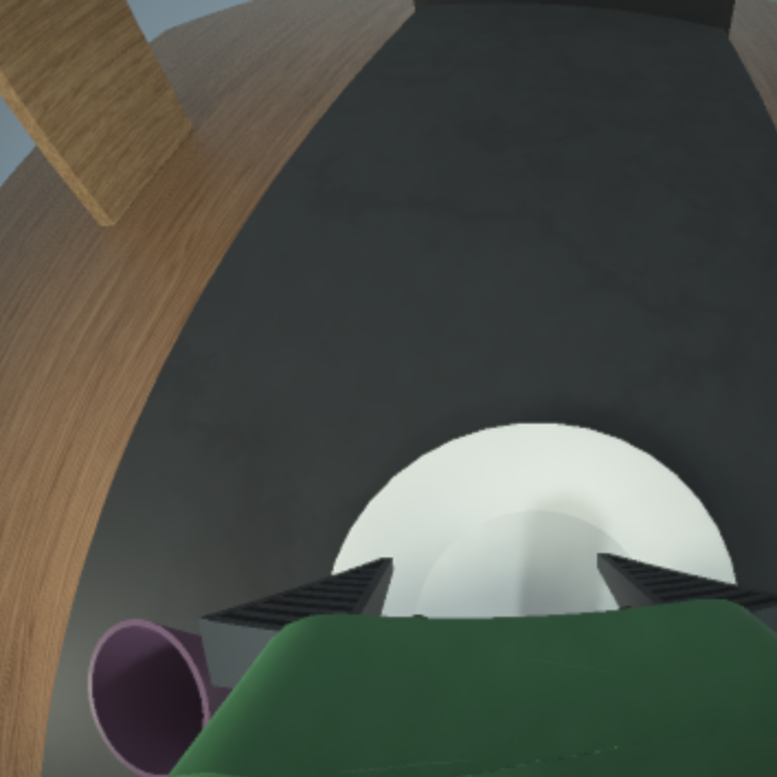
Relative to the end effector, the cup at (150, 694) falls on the left.
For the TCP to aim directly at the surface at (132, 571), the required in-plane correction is two hundred thirty-five millimetres to the left and seventy-five millimetres down.
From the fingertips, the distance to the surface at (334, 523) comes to one hundred fifty-six millimetres.
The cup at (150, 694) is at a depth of one hundred seventy-nine millimetres.
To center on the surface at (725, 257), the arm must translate right.
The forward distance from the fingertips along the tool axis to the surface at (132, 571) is one hundred twenty-three millimetres.
